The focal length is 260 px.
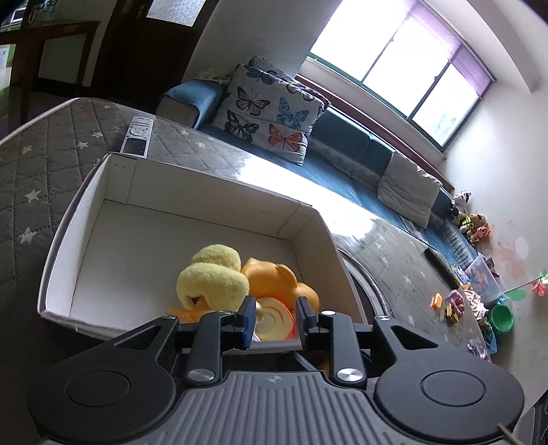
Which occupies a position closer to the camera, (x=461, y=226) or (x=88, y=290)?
(x=88, y=290)

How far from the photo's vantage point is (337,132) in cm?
173.4

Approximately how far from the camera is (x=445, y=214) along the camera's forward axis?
2112 mm

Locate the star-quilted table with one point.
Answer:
[41, 164]

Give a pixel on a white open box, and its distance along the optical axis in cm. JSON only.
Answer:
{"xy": [192, 178], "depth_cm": 26.8}

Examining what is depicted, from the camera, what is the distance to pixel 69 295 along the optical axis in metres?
0.157

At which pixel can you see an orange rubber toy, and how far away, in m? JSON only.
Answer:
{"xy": [274, 277], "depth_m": 0.252}

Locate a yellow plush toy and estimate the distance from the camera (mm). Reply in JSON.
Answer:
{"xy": [212, 277], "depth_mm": 200}

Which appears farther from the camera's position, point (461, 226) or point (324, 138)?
point (461, 226)

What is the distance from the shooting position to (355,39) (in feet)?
6.099

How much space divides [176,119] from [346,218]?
93.7 cm

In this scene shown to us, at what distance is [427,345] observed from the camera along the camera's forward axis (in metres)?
0.072

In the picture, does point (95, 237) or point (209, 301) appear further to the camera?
point (95, 237)

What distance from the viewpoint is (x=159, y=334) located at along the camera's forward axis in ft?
0.256

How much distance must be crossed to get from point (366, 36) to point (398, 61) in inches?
17.08

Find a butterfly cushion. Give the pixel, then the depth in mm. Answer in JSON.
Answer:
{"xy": [270, 109], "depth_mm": 1401}

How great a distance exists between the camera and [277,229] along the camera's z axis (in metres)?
0.358

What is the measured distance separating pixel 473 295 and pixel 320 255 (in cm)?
173.6

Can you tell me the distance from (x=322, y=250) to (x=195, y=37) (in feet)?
6.379

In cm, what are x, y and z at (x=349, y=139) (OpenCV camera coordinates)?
(55.7, -76.5, 176.7)

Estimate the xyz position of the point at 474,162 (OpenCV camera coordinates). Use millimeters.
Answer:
(2180, -866, 2066)

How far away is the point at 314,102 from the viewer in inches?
56.30

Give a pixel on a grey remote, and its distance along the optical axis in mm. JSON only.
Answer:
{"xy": [136, 135], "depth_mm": 364}
